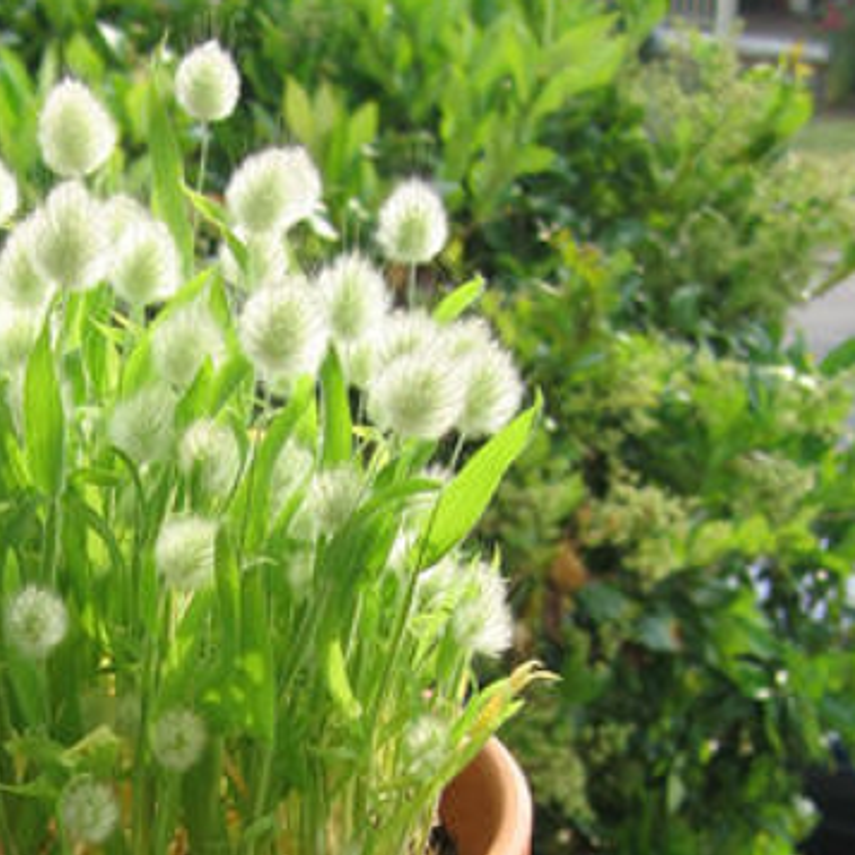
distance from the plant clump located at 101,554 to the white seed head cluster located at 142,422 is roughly five centimetres
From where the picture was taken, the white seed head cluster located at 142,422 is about fifty-nine centimetres away.
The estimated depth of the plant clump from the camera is sixty-three centimetres.
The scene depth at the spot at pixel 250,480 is sixty-one centimetres.
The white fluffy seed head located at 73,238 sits fifty-nine centimetres from the camera.
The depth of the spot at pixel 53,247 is fifty-nine centimetres.
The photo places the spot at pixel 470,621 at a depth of sixty-three centimetres.
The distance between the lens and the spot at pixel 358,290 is sixty-two centimetres.
